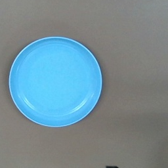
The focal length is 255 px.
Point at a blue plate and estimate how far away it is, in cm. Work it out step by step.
Location: (55, 82)
Opposite edges: (8, 82), (102, 82)
Size in the image = 102 - 8 = 94 px
True size ~ 20.3 cm
Distance = focal length * true size / size in the image = 255 * 20.3 / 94 = 55.1 cm
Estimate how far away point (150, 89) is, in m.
0.565
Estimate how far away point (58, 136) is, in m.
0.597
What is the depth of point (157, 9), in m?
0.528
